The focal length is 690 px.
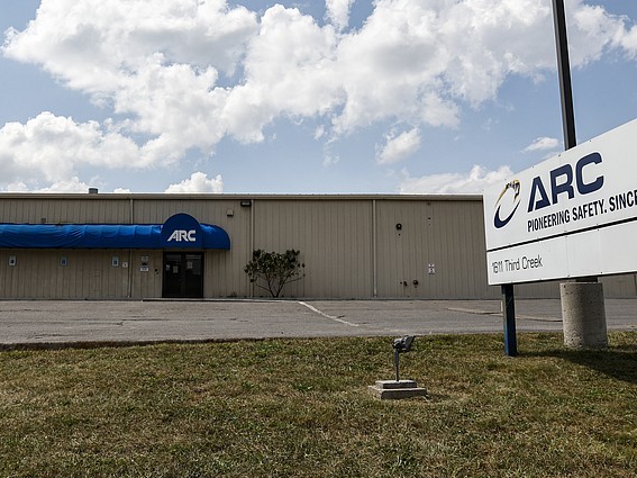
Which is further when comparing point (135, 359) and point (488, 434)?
point (135, 359)

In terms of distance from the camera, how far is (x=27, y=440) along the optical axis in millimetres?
4956

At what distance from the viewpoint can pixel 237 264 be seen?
95.6 ft

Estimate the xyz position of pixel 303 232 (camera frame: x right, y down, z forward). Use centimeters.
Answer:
(-69, -30, 2954)

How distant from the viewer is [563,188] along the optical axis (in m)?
7.12

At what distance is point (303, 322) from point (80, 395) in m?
7.75

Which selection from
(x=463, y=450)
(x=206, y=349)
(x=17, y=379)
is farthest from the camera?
(x=206, y=349)

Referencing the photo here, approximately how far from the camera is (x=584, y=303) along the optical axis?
8.59 metres

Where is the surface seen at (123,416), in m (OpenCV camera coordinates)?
(-1.58, 1.42, 5.52)

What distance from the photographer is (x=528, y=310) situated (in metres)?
18.0

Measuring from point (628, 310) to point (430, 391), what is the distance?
14.3 metres

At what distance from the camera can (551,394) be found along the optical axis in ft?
20.5

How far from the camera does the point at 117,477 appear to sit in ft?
14.2

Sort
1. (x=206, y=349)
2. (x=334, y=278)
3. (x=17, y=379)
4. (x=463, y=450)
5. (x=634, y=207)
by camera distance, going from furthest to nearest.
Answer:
(x=334, y=278) → (x=206, y=349) → (x=17, y=379) → (x=634, y=207) → (x=463, y=450)

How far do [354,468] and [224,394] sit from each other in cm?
203

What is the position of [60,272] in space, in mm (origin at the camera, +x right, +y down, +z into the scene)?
(-10814, 1409, 28164)

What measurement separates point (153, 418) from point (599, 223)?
425cm

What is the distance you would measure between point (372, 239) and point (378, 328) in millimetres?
17762

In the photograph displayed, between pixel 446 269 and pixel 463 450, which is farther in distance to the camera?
pixel 446 269

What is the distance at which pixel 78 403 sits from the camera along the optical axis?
5910mm

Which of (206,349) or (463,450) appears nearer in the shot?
(463,450)

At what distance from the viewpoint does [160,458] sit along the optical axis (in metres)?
4.65

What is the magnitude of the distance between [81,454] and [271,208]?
2496 centimetres
